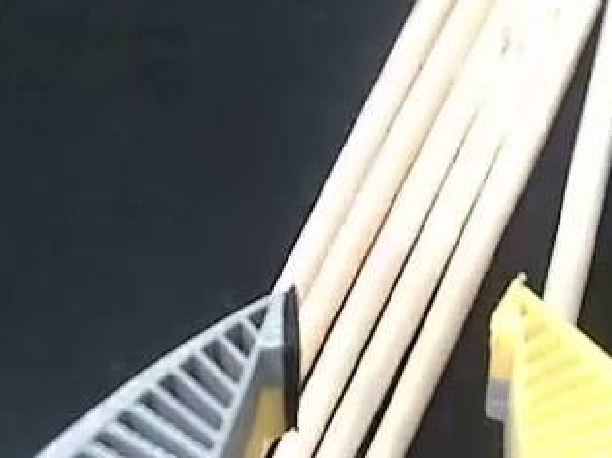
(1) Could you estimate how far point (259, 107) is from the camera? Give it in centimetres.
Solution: 16.5 centimetres
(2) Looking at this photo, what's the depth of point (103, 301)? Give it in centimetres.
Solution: 17.2 centimetres
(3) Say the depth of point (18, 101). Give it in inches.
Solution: 6.9 inches
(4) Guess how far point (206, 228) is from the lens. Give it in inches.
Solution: 6.6 inches
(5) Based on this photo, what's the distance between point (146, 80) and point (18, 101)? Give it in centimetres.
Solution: 2.7 centimetres
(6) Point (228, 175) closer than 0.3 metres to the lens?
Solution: Yes
